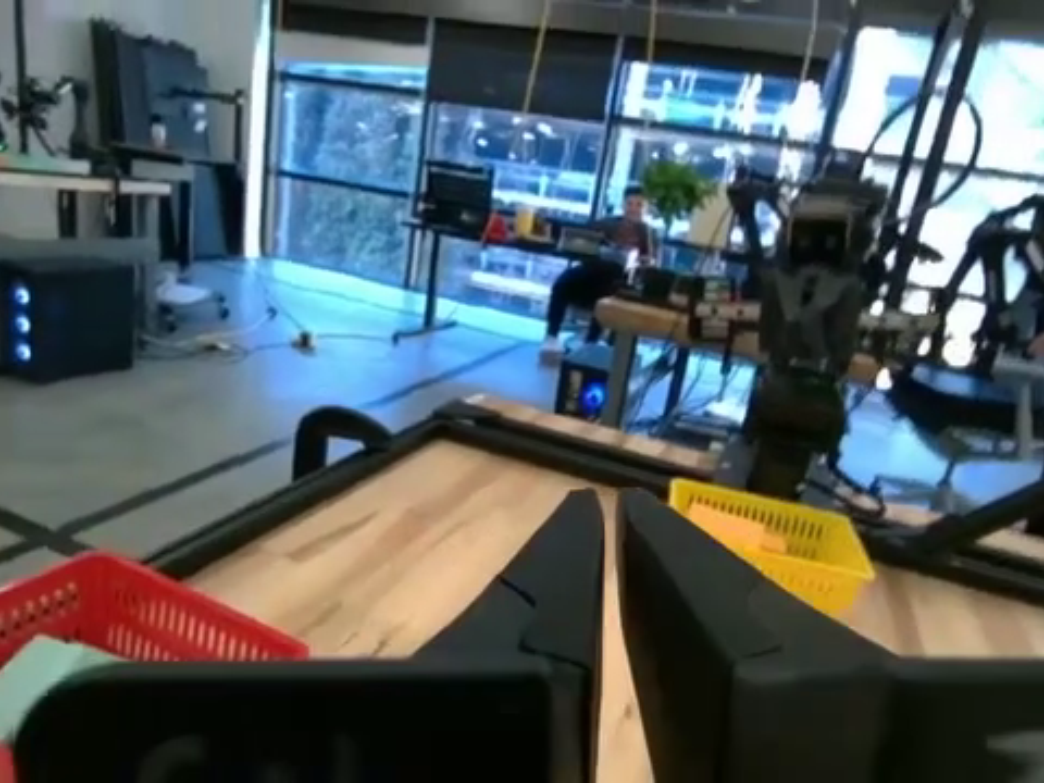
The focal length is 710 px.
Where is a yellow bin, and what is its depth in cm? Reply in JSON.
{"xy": [823, 573], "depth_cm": 51.6}
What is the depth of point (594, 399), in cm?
273.8
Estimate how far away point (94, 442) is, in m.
2.506
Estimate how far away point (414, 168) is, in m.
4.670
